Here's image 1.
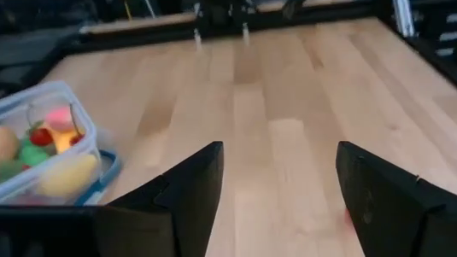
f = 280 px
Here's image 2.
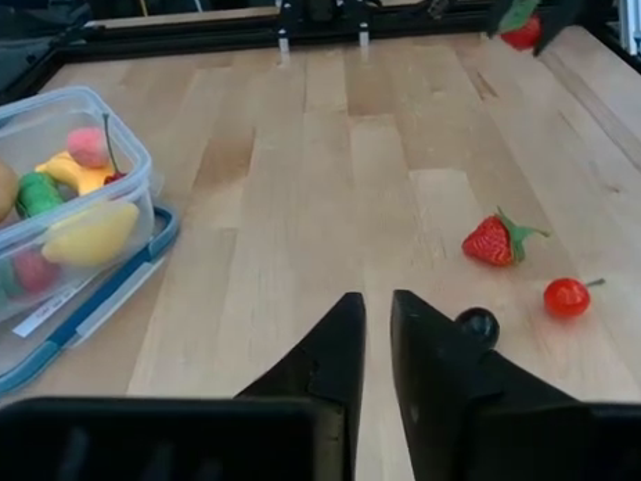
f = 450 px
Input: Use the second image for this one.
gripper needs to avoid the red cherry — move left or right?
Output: Left.
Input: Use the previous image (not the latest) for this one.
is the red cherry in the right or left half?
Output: Left.
